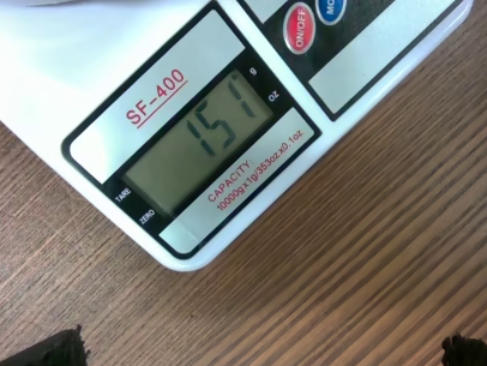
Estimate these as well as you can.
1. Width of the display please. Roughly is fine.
2 cm.
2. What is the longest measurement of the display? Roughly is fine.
5 cm.
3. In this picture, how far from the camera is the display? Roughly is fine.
13 cm.
